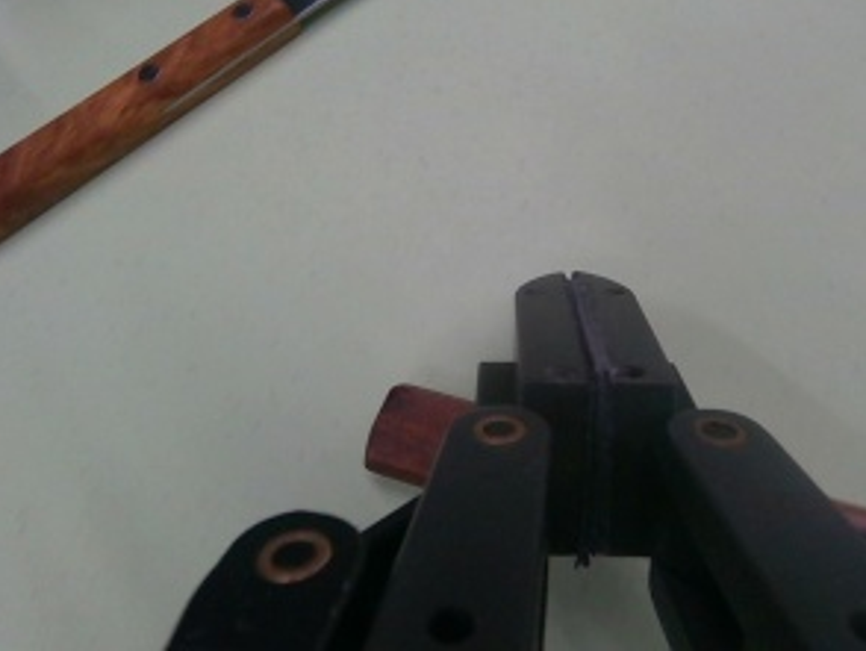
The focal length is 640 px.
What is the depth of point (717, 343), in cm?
11.7
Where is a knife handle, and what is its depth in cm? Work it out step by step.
Pixel: (27, 178)
Edges: (93, 96), (128, 151)
Size in the image = sqrt((128 - 93)**2 + (151 - 96)**2) = 65 px
True size ~ 1.5 cm
Distance = focal length * true size / size in the image = 640 * 1.5 / 65 = 14.8 cm
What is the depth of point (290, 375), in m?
0.128
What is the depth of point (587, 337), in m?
0.086
